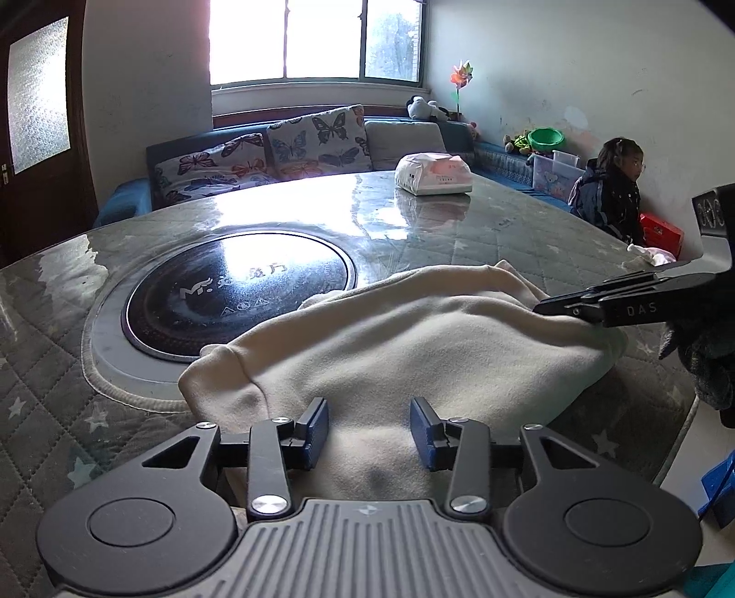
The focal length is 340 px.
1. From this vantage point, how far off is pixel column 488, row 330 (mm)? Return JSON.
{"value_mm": 218}
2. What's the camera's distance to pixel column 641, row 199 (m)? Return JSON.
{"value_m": 1.435}
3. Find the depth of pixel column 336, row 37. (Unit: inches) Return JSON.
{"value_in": 84.3}
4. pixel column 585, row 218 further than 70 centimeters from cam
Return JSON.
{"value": true}
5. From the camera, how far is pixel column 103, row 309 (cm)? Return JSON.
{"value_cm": 27.2}
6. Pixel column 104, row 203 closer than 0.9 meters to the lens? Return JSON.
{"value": false}
